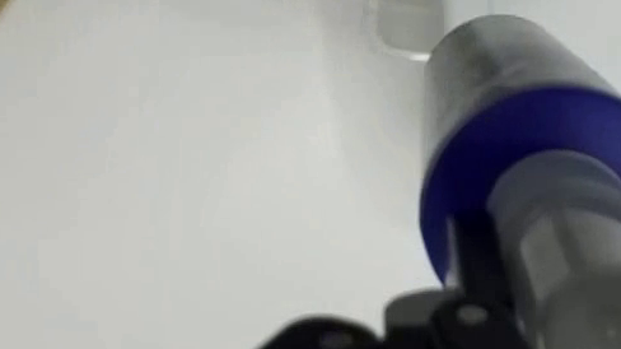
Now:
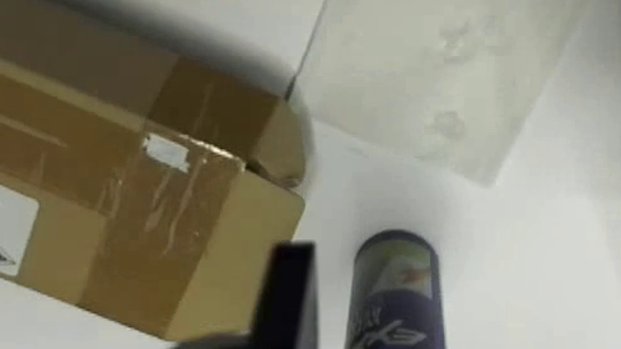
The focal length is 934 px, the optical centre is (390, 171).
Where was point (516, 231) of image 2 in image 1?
[243, 40]
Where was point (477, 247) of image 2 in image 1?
[204, 48]
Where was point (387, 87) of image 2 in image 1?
out of view
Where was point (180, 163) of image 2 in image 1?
out of view
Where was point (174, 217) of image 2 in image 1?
out of view
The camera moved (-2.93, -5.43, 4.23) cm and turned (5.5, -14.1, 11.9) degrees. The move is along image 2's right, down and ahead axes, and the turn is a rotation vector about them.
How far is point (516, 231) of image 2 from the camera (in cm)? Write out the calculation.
In image 1: (243, 40)
Lens distortion: small
Corrected for the turn = (243, 40) rotated by (-5.5, 14.1, -11.9) degrees = (459, 140)
Disparity in y = 140 - 231 = -91 px
Pixels from centre = 140 - 171 = -31 px
Depth = (focal length * move down - pixels from centre * move ahead) / disparity = (934 * (-5.43) - (-31) * 4.23) / (-91) = (-5071.62 - (-131.13)) / (-91) = -4940.49 / (-91) = 54.3 cm
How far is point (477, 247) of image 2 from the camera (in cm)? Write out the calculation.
In image 1: (204, 48)
Lens distortion: small
Corrected for the turn = (204, 48) rotated by (-5.5, 14.1, -11.9) degrees = (424, 156)
Disparity in y = 156 - 247 = -91 px
Pixels from centre = 156 - 171 = -15 px
Depth = (focal length * move down - pixels from centre * move ahead) / disparity = (934 * (-5.43) - (-15) * 4.23) / (-91) = (-5071.62 - (-63.45)) / (-91) = -5008.17 / (-91) = 55.0 cm
